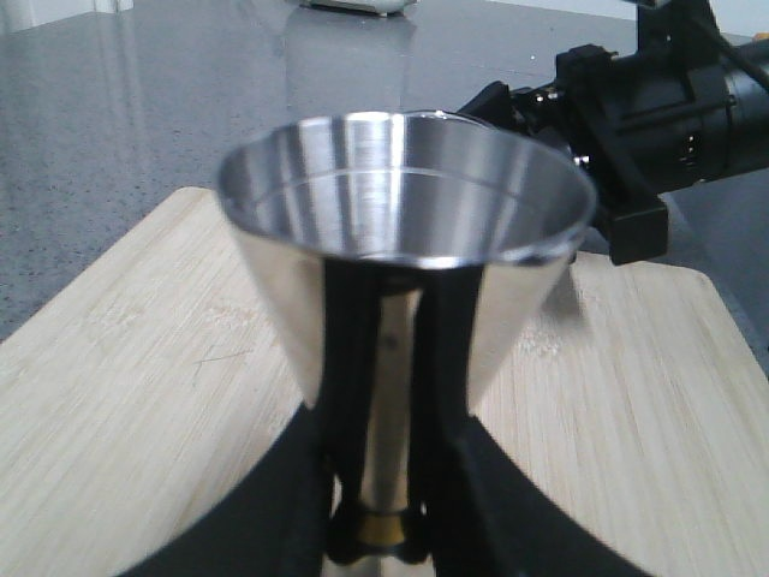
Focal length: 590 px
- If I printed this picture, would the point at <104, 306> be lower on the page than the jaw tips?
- No.
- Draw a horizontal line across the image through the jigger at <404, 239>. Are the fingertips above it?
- No.
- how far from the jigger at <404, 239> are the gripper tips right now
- The fingertips are 4.4 cm from the jigger at <404, 239>.
